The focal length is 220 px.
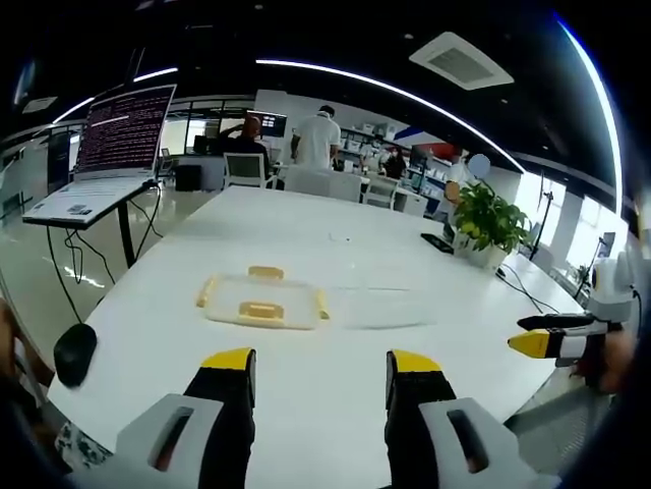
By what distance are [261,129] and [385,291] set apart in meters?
3.345

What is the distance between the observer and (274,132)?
2.973m

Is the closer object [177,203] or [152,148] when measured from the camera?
[152,148]

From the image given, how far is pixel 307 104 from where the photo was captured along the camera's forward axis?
15.279 feet

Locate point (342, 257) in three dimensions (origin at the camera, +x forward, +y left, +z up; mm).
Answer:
(527, -51, -11)

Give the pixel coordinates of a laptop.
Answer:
[112, 152]

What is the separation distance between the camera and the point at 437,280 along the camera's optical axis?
51.3 cm

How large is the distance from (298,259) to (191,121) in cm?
577.9

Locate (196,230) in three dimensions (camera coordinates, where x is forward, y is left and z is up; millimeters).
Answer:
(507, 335, 59)

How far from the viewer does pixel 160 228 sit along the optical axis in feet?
6.816

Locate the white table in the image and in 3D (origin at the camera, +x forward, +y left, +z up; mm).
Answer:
[336,409], at (189, -16, -169)

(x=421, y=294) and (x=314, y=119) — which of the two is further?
(x=314, y=119)

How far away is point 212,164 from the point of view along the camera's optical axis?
3.698 metres

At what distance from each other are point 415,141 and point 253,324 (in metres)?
6.400

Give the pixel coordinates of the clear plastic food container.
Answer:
(263, 303)

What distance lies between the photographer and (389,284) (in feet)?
1.478

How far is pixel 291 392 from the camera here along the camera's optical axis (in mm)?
199

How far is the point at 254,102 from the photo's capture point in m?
4.389

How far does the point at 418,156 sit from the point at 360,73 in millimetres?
2194

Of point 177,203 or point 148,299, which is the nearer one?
point 148,299

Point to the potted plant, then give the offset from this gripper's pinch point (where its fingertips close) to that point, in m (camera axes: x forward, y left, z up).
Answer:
(489, 219), offset (0.493, -0.632, 0.174)
